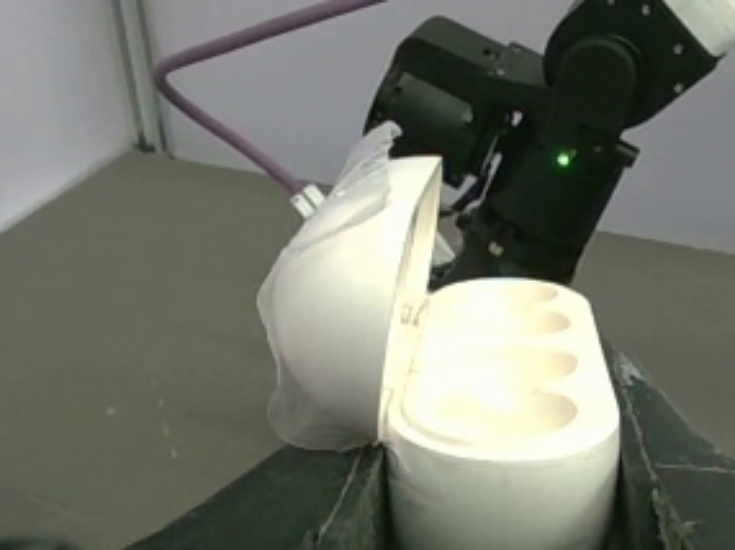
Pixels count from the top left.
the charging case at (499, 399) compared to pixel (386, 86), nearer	the charging case at (499, 399)
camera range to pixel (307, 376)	0.106 m
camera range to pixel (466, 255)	0.483 m
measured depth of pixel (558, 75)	0.417 m
